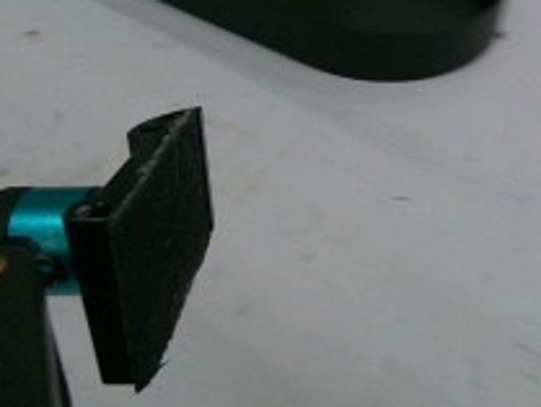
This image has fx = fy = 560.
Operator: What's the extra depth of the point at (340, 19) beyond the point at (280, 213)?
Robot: approx. 3.9 inches
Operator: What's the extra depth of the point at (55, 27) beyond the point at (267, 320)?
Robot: approx. 5.4 inches
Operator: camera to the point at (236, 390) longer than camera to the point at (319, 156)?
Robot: no
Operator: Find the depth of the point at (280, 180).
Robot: approx. 9.9 inches
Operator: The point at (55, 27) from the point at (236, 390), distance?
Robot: approx. 9.9 inches
